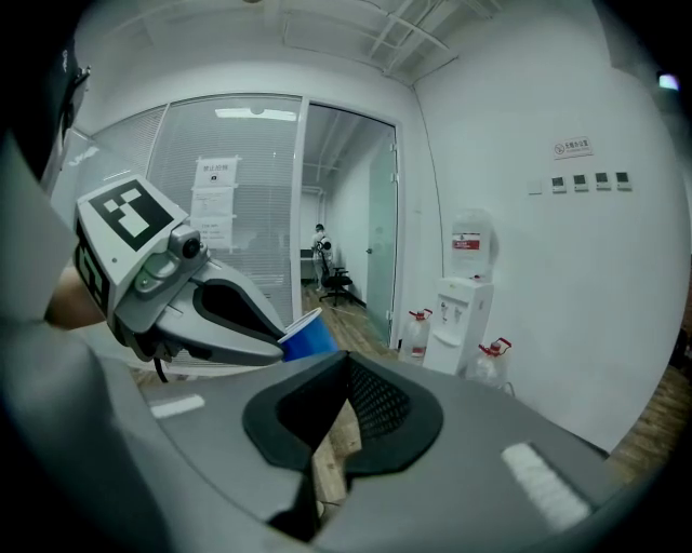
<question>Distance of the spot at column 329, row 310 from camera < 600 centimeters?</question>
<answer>yep</answer>
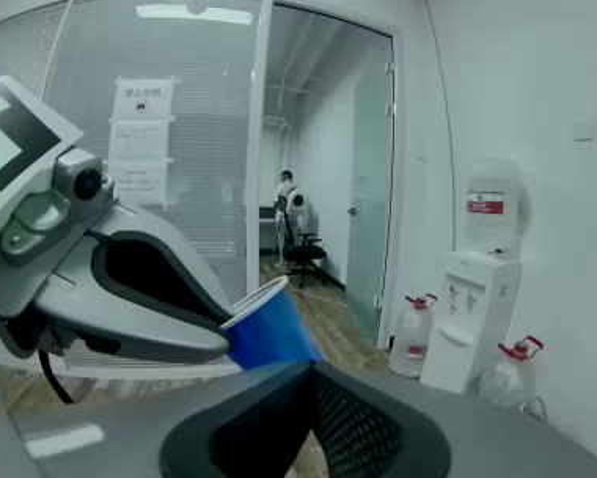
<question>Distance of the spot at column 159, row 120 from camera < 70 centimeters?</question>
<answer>nope</answer>
